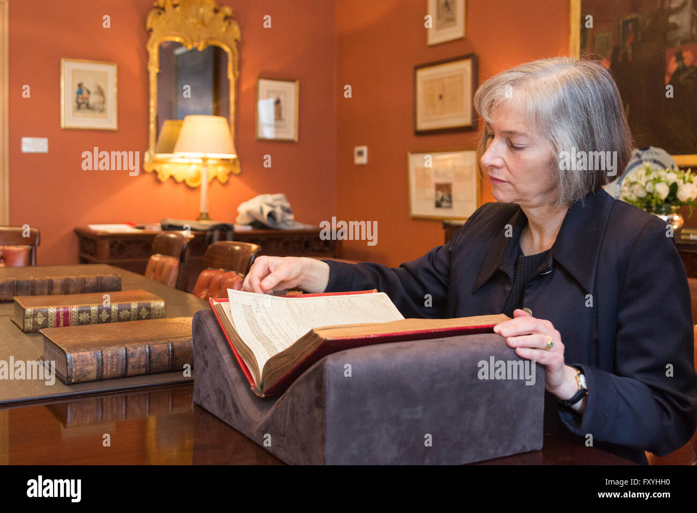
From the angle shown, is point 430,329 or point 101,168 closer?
point 430,329

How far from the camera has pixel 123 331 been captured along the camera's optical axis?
1.31 m

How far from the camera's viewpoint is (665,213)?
9.84 feet

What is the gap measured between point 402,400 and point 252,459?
0.68ft

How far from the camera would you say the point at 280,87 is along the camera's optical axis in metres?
5.88

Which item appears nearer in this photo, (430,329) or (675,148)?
(430,329)

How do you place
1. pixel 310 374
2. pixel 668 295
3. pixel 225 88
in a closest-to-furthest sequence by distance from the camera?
pixel 310 374
pixel 668 295
pixel 225 88

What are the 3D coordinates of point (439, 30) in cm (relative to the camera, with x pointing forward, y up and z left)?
(496, 166, -67)

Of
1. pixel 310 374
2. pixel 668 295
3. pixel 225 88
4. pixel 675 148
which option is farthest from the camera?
pixel 225 88

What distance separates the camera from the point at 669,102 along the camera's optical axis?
348cm

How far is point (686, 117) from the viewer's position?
11.2 ft

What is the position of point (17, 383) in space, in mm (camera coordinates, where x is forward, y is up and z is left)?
(1138, -215, 559)

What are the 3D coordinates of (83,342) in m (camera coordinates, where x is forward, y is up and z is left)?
(1.20, -0.15, 0.47)

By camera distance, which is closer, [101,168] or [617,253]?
[617,253]

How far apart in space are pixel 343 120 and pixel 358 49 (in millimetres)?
630

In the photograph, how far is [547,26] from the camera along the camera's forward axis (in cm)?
420

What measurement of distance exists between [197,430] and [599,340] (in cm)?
66

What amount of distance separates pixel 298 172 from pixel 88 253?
199 centimetres

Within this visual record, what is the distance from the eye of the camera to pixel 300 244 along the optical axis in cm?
527

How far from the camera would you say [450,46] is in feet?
16.1

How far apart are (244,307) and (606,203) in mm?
681

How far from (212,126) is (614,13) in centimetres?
277

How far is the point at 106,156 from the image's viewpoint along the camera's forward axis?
17.3 ft
